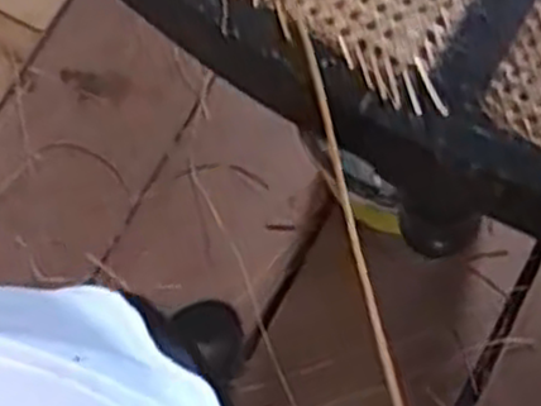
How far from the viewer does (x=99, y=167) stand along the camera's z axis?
1413mm

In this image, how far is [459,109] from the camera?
60.2 centimetres

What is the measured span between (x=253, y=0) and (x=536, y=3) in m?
0.192

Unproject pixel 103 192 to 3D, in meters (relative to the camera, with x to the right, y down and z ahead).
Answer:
(-0.249, -0.014, 1.406)

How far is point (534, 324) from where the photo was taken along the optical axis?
128.9cm

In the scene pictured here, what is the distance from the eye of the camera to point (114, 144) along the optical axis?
1.413m

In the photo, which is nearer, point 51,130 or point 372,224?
point 372,224

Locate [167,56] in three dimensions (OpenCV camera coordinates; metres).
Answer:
(-0.153, -0.220, 1.416)

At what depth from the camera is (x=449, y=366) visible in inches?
50.47

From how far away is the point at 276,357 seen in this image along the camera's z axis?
4.288 feet

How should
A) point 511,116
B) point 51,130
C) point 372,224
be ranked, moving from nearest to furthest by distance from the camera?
point 511,116 → point 372,224 → point 51,130

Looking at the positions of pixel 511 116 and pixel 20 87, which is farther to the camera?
pixel 20 87

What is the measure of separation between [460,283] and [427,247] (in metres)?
0.413

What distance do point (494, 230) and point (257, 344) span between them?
0.385 metres

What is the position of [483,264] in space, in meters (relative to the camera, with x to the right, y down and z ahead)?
(0.314, 0.091, 1.333)

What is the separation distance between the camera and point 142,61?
4.676ft

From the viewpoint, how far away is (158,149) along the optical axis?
4.619 feet

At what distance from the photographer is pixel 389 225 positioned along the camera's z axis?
50.58 inches

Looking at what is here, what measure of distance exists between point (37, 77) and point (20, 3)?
0.133 metres

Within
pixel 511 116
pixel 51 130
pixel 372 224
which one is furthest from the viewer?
pixel 51 130

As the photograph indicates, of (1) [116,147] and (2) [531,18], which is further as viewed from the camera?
(1) [116,147]

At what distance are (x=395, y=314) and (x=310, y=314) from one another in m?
0.122

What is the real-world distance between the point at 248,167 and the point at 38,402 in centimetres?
105.4
